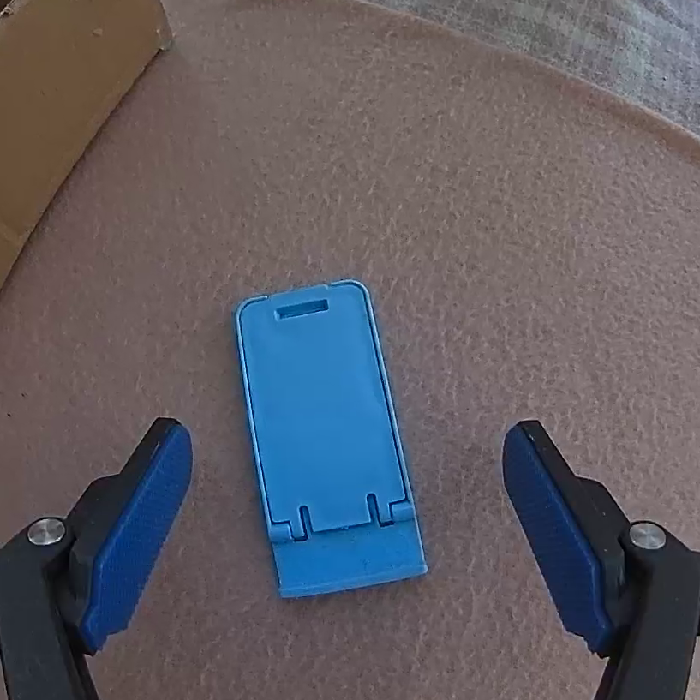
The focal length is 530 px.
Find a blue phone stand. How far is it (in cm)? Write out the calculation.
Pixel: (331, 434)
Edge pixels: (252, 454), (397, 424)
Size in pixels = sqrt((397 - 252)^2 + (454 - 424)^2) = 148 px
Physical size ≈ 3.6 cm
Depth = focal length * physical size / size in pixels = 530 * 3.6 / 148 = 12.9 cm
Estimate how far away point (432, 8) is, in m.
0.189
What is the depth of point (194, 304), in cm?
14.5
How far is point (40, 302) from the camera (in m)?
0.147
